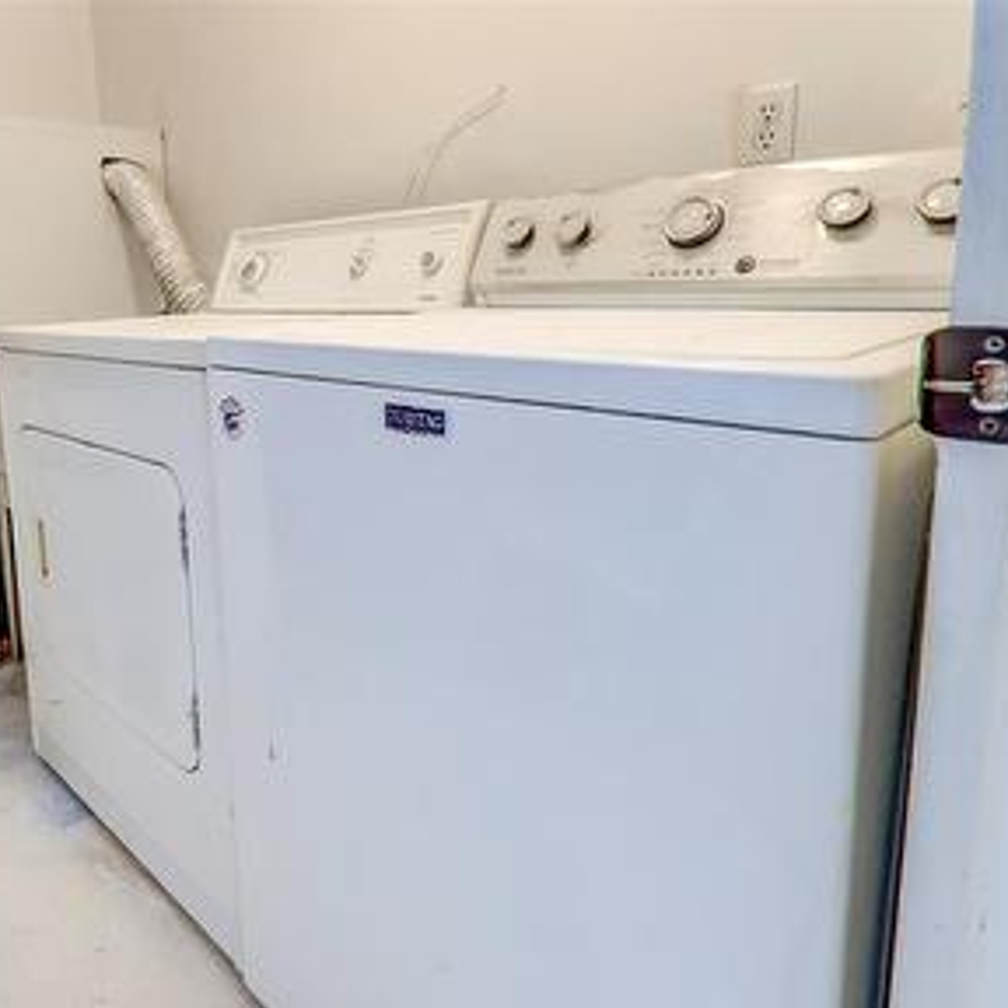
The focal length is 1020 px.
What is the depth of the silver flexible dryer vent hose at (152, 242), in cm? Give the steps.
Edge pixels: (118, 156), (192, 312)
Real size ~ 43.3 cm
Size in the image = sqrt((192 - 118)**2 + (312 - 156)**2) = 173 px
Depth = focal length * real size / size in the image = 1020 * 43.3 / 173 = 255.3 cm
